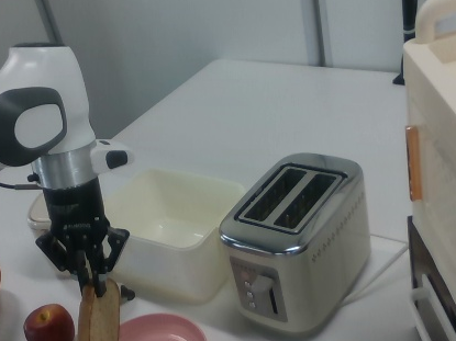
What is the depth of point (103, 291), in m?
0.943
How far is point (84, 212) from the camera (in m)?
0.873
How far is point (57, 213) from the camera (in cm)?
87.3
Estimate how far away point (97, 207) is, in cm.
88.7
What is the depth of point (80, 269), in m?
0.939
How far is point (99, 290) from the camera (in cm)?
93.9
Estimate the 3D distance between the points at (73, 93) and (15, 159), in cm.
11.6
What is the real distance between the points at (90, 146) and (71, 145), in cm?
3.0
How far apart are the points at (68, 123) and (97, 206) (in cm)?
12.6
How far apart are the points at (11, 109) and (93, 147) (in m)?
0.148
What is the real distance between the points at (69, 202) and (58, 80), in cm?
16.0
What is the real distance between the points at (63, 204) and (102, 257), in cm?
11.3
